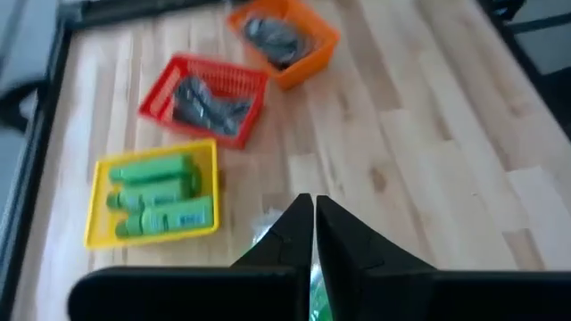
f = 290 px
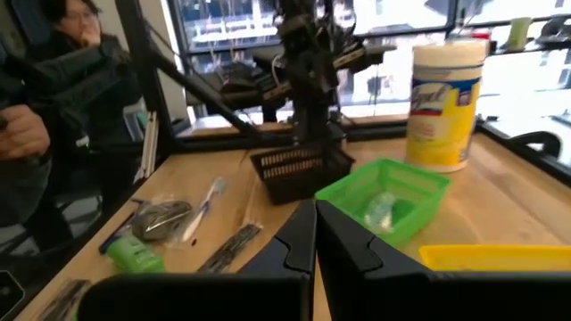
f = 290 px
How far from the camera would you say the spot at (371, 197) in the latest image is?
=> 44.1 cm
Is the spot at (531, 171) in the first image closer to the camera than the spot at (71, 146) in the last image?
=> yep
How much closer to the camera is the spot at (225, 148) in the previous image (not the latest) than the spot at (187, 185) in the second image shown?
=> 13.8 cm
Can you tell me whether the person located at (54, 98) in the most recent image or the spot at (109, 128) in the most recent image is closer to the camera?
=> the person located at (54, 98) in the most recent image
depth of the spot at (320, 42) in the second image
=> 45.8 cm
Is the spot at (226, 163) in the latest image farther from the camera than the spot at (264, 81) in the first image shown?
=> yep
